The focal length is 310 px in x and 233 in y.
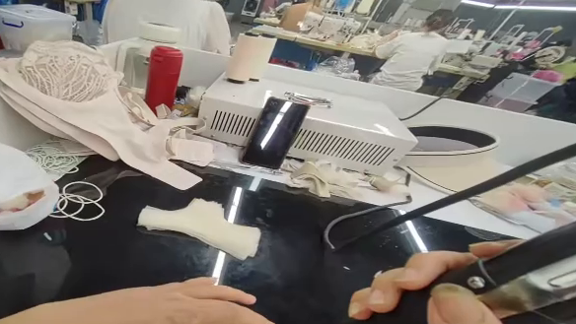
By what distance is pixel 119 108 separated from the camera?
445 millimetres

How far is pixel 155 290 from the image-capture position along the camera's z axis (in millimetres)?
217

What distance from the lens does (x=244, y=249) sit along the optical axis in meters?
0.35

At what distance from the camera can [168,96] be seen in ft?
2.10

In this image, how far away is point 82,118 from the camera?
37.9 centimetres

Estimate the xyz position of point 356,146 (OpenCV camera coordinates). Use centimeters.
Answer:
(11.6, -3.2, 66.0)

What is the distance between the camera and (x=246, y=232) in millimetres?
364

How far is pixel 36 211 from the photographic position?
0.801ft

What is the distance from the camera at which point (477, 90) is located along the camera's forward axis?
4.25 metres

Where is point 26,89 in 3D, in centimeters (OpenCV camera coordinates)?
(-31.8, -12.9, 32.8)

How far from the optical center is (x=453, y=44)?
3649 millimetres

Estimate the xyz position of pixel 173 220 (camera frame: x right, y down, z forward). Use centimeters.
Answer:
(-13.3, 9.2, 34.3)
